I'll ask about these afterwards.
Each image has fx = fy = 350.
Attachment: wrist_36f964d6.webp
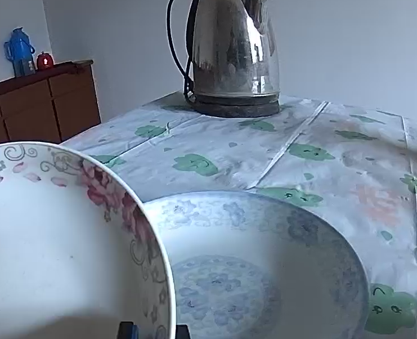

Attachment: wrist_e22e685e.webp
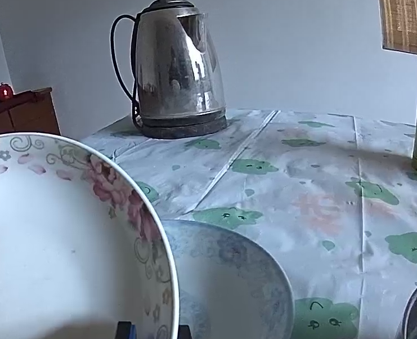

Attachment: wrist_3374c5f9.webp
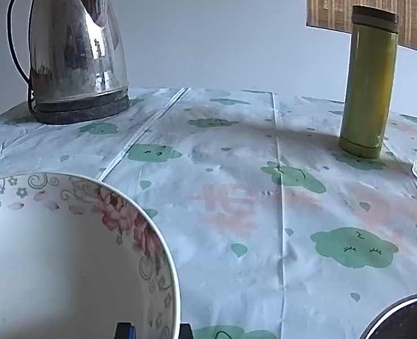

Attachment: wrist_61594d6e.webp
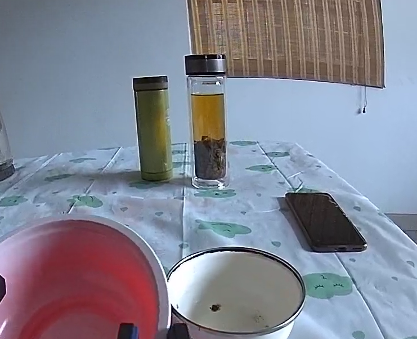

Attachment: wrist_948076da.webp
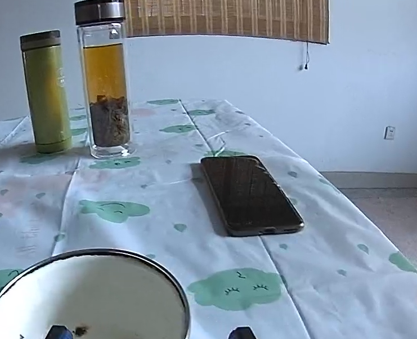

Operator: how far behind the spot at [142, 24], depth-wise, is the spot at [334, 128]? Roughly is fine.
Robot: Approximately 40 cm
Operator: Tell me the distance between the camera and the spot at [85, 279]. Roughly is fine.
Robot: Approximately 19 cm
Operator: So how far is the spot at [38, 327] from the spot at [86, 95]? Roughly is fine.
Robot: Approximately 35 cm
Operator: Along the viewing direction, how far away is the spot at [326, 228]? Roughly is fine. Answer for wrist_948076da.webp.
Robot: Approximately 32 cm
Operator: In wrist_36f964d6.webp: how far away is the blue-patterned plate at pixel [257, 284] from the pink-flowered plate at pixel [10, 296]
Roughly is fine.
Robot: Approximately 15 cm
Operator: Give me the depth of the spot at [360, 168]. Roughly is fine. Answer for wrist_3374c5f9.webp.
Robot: Approximately 37 cm
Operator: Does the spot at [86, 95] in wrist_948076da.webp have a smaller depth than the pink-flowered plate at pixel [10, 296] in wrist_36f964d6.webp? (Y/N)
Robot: N
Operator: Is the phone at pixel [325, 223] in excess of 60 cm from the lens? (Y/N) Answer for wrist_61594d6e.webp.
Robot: N
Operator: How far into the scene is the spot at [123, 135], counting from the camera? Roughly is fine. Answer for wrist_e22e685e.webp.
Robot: Approximately 64 cm
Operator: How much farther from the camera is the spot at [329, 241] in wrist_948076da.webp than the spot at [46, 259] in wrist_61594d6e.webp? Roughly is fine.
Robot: 14 cm
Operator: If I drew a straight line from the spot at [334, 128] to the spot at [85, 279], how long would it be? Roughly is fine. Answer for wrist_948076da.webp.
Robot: Approximately 214 cm
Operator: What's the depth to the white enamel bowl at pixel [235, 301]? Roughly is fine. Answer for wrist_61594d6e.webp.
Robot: Approximately 29 cm
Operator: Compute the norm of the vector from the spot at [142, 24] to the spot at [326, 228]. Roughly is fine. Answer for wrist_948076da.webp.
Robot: Approximately 168 cm
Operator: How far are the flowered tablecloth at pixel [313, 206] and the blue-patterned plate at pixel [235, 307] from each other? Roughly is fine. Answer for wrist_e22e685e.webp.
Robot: Approximately 17 cm
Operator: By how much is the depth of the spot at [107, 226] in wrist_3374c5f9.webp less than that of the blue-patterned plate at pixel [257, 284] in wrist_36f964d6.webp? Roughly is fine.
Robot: 6 cm
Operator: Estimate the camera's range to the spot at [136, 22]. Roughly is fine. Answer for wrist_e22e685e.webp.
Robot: Approximately 59 cm
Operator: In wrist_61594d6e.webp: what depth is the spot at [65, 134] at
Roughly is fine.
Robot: Approximately 190 cm
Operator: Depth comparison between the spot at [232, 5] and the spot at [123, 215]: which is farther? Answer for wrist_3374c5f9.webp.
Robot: The spot at [232, 5]
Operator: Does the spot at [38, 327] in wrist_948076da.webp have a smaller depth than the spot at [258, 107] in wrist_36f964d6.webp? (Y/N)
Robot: Y
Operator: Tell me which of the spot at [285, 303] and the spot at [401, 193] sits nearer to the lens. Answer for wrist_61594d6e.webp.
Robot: The spot at [285, 303]
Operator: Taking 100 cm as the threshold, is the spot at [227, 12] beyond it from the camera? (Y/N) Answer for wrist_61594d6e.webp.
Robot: Y
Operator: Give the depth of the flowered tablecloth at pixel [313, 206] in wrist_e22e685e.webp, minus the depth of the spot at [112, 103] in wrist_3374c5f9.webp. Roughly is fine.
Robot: -18 cm
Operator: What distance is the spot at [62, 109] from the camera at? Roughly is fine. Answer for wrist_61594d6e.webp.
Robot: Approximately 186 cm
